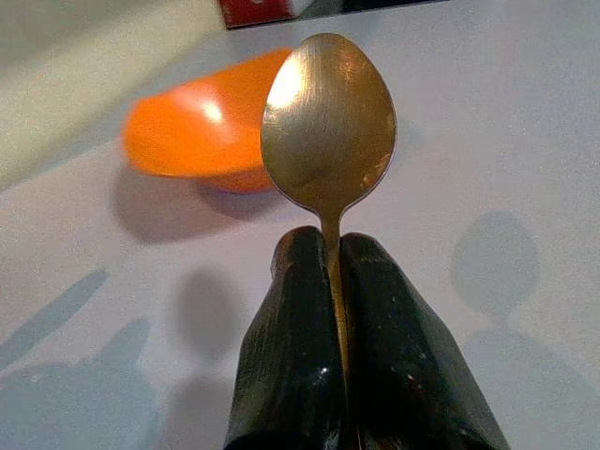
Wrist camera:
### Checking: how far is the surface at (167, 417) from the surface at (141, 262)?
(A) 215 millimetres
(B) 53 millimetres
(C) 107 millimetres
C

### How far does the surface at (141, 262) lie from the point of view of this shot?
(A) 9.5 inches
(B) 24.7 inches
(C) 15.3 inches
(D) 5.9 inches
A

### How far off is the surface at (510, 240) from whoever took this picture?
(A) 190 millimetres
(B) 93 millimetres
A

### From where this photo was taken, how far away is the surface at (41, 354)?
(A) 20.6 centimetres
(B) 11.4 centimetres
A

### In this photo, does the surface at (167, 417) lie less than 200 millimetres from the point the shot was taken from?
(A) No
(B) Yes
B

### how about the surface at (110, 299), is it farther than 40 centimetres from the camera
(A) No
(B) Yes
A

